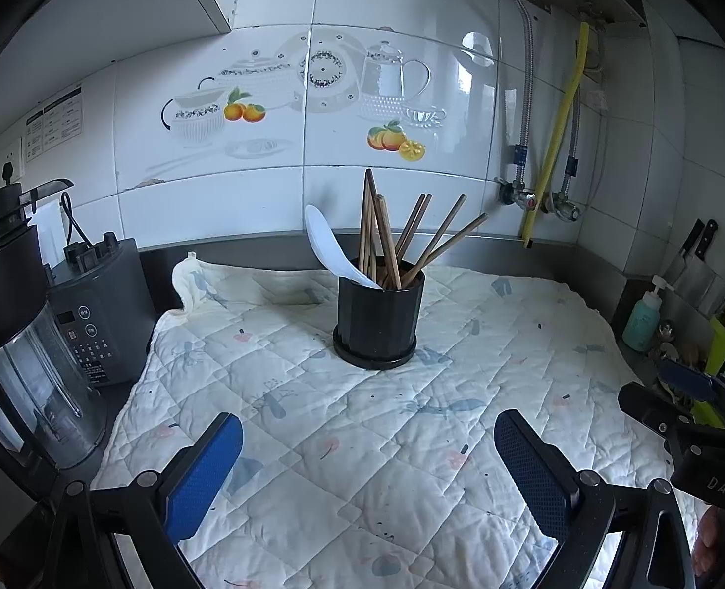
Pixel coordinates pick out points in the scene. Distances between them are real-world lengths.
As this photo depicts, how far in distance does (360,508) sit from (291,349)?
0.23m

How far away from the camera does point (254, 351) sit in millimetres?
377

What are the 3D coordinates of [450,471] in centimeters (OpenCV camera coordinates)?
(8.3, 16.3, 24.0)

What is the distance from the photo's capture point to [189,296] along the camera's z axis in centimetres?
42.3

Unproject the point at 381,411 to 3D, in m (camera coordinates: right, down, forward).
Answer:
(0.020, 0.123, 0.304)

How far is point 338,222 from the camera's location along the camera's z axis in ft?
1.62

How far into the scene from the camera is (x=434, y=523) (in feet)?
0.63

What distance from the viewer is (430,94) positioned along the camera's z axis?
16.34 inches

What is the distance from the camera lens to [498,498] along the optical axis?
0.686 feet

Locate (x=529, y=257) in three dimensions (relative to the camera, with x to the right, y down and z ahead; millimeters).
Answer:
(353, -86, 578)

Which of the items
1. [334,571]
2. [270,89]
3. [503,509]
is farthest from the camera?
[270,89]

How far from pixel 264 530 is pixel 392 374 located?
232mm

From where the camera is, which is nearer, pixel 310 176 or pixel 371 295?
pixel 371 295

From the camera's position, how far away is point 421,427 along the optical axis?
286mm

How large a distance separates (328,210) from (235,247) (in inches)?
6.25

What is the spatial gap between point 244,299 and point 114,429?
0.29 m

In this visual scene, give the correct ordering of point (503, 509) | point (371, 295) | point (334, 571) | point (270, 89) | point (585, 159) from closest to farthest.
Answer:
point (334, 571) < point (503, 509) < point (371, 295) < point (270, 89) < point (585, 159)

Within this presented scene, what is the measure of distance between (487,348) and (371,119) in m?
0.39

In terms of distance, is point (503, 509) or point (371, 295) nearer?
point (503, 509)

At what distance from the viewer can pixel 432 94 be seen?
0.41 metres

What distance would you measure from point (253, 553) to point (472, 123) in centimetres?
64.0

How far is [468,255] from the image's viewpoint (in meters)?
0.54
